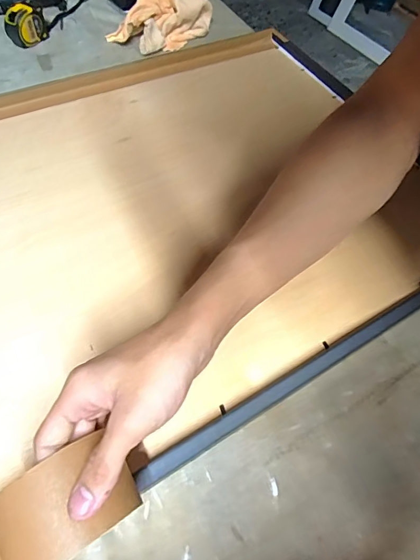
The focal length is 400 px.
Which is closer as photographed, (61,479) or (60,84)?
(61,479)

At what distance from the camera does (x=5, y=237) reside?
441 millimetres

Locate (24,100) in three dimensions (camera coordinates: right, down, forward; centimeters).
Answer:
(-27.5, -26.8, 52.5)

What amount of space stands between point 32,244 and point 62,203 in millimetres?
62

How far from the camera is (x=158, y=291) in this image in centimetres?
43.8

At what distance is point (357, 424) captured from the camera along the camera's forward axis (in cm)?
42.6

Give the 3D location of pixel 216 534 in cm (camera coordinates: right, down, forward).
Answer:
(0.1, 18.2, 37.5)

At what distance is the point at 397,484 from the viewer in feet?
1.348

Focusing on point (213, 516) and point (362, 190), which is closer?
point (362, 190)

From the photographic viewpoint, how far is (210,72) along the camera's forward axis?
2.033 feet

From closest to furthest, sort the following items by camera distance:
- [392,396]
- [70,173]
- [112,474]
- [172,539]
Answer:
1. [112,474]
2. [172,539]
3. [392,396]
4. [70,173]

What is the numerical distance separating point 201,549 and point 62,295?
240 millimetres

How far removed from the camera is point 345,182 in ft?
0.977

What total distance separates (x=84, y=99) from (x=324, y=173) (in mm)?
420

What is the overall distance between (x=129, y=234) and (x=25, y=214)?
126 millimetres

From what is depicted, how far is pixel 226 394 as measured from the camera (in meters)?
0.402

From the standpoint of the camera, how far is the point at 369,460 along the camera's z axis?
1.364 feet

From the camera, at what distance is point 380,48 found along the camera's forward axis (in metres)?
2.094

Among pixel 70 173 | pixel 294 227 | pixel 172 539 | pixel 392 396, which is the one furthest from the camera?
pixel 70 173

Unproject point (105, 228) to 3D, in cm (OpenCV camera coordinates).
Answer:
(-12.6, -7.0, 46.6)

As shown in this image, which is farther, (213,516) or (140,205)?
(140,205)

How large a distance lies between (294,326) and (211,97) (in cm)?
37.5
